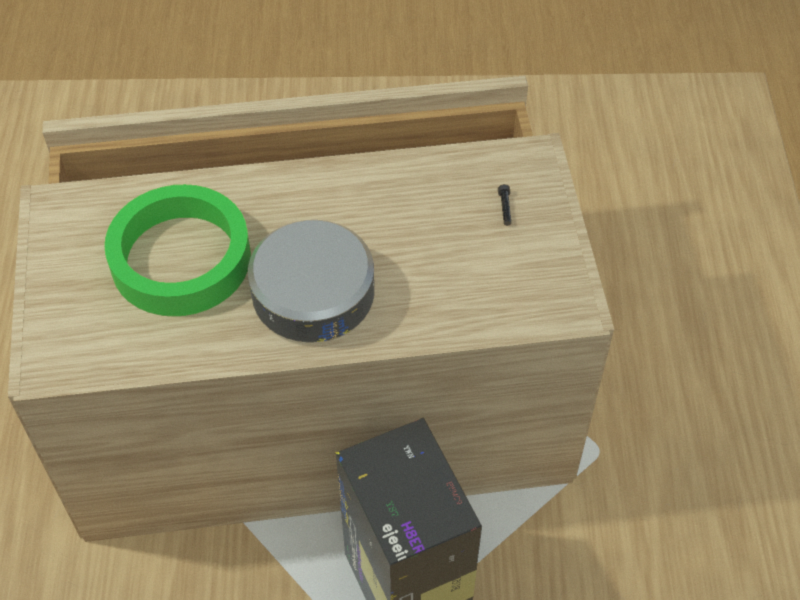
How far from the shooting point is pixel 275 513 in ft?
3.234

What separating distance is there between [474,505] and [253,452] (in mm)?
205

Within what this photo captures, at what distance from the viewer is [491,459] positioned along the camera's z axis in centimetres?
95.8

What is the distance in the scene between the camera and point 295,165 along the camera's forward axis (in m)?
0.919

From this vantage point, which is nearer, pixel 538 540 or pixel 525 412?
pixel 525 412

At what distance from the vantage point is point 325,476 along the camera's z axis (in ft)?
3.101

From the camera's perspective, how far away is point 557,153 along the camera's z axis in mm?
925

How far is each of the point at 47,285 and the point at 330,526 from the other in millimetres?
303

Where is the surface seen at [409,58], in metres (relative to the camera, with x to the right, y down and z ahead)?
(0.021, -0.522, 2.643)

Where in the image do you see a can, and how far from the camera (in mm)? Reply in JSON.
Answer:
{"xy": [311, 281], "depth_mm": 814}

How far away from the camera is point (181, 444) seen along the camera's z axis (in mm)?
876

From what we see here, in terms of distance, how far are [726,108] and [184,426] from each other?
27.31 inches

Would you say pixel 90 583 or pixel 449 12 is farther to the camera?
pixel 449 12

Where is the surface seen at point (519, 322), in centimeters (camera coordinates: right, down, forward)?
(8.2, 1.5, 83.7)

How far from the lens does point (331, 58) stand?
8.671 ft

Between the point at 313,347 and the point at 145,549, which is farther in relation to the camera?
the point at 145,549

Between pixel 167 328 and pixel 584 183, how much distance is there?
0.517 metres

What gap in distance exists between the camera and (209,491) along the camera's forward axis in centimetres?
94.0
